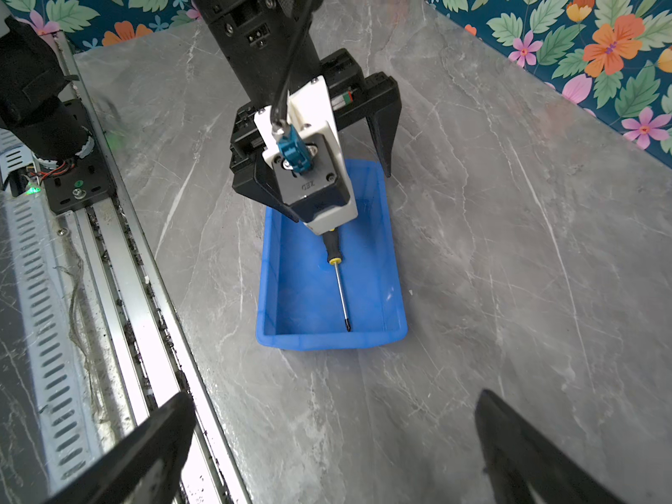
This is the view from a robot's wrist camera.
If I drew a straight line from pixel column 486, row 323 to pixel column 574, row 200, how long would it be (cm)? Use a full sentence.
The direct distance between pixel column 486, row 323 and pixel column 574, row 200 works out to 23.7 cm.
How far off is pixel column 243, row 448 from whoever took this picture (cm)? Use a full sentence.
In camera coordinates, pixel column 243, row 448 has a depth of 25.8 cm.
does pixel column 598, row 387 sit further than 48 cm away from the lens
nope
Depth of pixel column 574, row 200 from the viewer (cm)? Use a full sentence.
As far as I can tell, pixel column 574, row 200 is 40.6 cm from the camera.
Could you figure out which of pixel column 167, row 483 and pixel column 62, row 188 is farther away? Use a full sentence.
As for pixel column 167, row 483 and pixel column 62, row 188, the farther away is pixel column 62, row 188.
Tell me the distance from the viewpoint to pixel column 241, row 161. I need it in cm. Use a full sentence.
Measured from the camera, pixel column 241, row 161 is 20.6 cm away.
